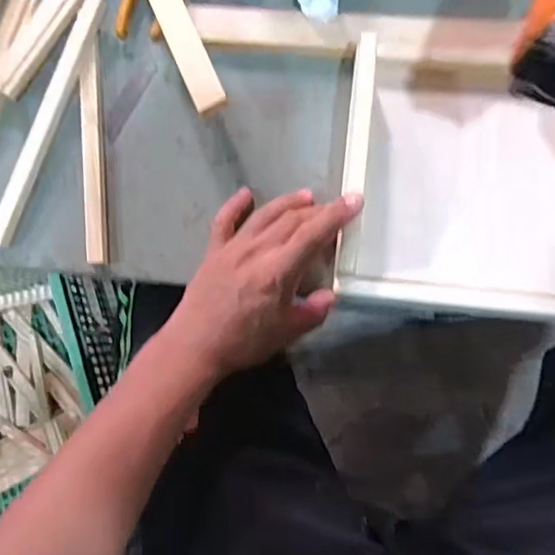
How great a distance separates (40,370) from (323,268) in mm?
634

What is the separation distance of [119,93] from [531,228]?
0.367 meters

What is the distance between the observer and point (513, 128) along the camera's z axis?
46.1 cm

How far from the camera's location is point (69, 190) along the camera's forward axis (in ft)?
1.524

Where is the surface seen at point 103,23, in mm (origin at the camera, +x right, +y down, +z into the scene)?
(-155, -225, 481)

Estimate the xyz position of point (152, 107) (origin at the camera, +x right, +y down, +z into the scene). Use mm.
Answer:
(-112, -150, 480)

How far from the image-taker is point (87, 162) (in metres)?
0.462

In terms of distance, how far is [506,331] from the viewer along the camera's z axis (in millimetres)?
887

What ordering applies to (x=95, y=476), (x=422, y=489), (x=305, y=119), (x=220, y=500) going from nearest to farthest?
(x=95, y=476), (x=220, y=500), (x=305, y=119), (x=422, y=489)

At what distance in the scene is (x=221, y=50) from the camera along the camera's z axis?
1.579 feet

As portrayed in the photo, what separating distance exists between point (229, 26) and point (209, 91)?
9.2cm

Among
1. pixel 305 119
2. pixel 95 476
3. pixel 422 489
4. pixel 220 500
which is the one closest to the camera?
pixel 95 476

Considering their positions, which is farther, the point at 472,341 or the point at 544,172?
the point at 472,341

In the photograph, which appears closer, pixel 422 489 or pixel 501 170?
pixel 501 170

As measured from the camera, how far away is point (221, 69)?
480 millimetres

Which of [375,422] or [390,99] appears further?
[375,422]

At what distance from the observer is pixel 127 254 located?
18.15 inches

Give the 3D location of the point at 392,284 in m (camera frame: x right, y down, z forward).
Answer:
(0.092, 0.006, 0.447)

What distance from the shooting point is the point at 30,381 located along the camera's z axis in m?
0.890

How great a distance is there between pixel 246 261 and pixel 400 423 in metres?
0.603

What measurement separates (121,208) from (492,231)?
0.310 metres

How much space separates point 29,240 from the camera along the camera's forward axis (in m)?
0.462

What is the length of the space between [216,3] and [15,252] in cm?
28.2
